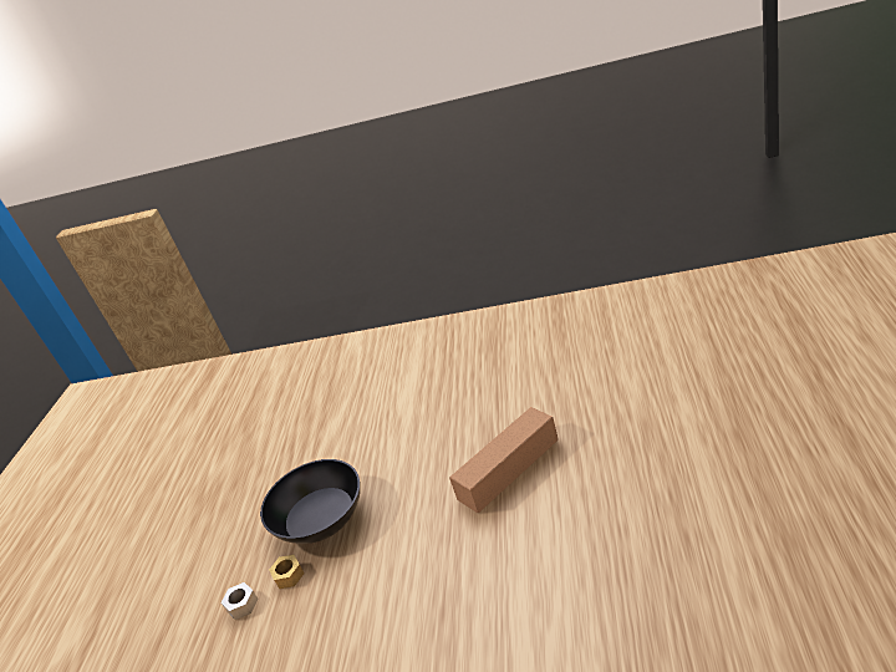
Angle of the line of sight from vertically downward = 57°
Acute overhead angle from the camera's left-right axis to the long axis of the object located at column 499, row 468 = 42°
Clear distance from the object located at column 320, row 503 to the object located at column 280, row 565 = 10 millimetres
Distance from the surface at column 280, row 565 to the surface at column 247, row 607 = 47 millimetres
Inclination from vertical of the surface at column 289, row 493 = 34°
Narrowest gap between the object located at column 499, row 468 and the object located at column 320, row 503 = 89 millimetres
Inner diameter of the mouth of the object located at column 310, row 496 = 97 millimetres
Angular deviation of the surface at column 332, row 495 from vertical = 90°
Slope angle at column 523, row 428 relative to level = 0°
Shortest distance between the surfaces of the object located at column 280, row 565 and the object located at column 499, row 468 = 156 millimetres
